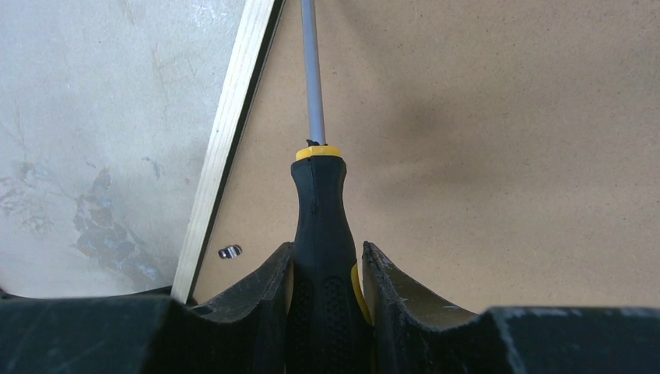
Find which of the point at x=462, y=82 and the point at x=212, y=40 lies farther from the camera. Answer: point at x=212, y=40
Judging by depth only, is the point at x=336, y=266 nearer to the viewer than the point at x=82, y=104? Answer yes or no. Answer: Yes.
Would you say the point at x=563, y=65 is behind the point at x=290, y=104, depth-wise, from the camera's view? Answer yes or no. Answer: No.
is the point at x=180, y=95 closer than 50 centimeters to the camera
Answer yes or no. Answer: Yes.
